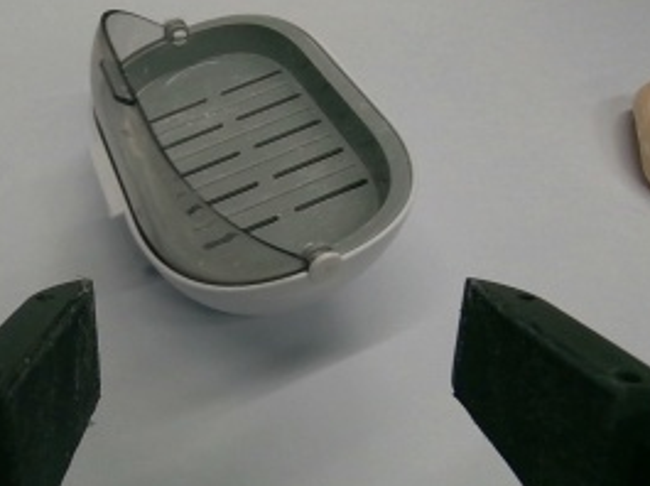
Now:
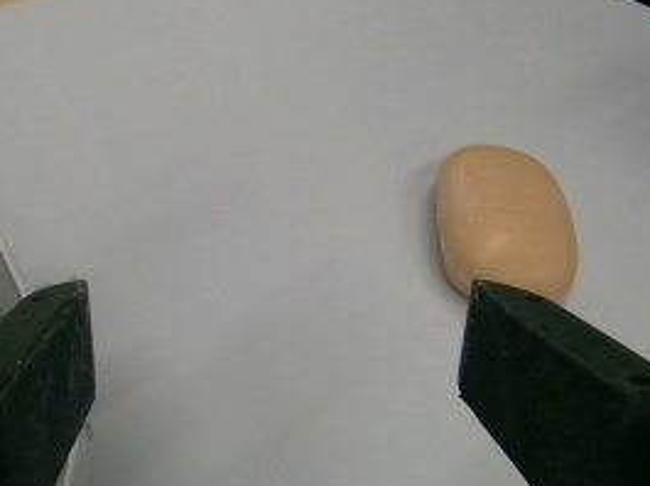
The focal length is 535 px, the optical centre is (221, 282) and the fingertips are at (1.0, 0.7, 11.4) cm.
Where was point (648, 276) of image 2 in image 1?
out of view
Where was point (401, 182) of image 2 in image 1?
[593, 107]
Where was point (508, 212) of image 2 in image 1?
out of view
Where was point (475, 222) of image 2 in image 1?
out of view
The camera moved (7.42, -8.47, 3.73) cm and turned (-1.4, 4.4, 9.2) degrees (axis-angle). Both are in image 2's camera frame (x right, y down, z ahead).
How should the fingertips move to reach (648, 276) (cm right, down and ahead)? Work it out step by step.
Match in image 1: out of view, so can't triangulate
Depth ≈ 24.0 cm
Right of the camera ≈ 19.4 cm
Down from the camera ≈ -0.3 cm
Offset = (right, down, depth) - fingertips = (19.4, -0.3, 24.0) - (1.0, 0.7, 11.4) = (18.4, -1.0, 12.6) cm
Would closing now pinch that exact spot? no
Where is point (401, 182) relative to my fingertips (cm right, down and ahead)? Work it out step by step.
Match in image 1: (593, 107)
Lens distortion: small
Without the rotation = (593, 107) rotated by (1.4, -4.4, -9.2) degrees = (506, 49)
Disparity in y = 49 - 182 = -133 px
Pixels from centre = 49 - 282 = -233 px
Depth = (focal length * move down - pixels from centre * move ahead) / disparity = (535 * (-8.47) - (-233) * 3.73) / (-133) = (-4531.45 - (-869.09)) / (-133) = -3662.36 / (-133) = 27.5 cm
Right of the camera = (x - centre x) * depth / focal length = (401 - 221) * 27.5 / 535 = 9.3 cm
Down from the camera = (y - centre y) * depth / focal length = (182 - 282) * 27.5 / 535 = -5.1 cm
Offset = (right, down, depth) - fingertips = (9.3, -5.1, 27.5) - (1.0, 0.7, 11.4) = (8.3, -5.8, 16.1) cm
Would closing now pinch that exact spot? no
